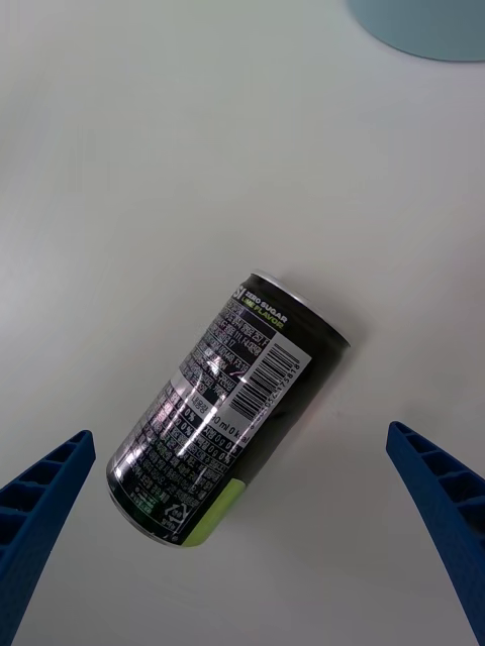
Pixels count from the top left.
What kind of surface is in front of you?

A plain, whitish, smooth surface

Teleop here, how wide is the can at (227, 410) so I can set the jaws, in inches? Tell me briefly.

A gripper closing on the can at (227, 410) needs an opening of about 1.9 inches.

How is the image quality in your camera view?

Fairly clear but slightly soft, with dim, even light

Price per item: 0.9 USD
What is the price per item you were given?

0.9 USD

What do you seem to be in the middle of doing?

I seem to be reaching down with an open gripper to pick up a can lying on its side.

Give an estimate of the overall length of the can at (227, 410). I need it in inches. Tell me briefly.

Judging from the image, the can at (227, 410) is about 4.0 inches long.

